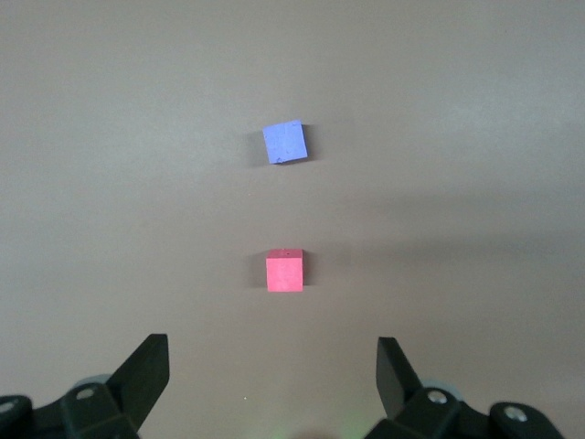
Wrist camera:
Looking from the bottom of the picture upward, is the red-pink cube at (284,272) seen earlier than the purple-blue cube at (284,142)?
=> yes
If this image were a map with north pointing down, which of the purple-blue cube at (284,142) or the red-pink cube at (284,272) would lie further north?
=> the red-pink cube
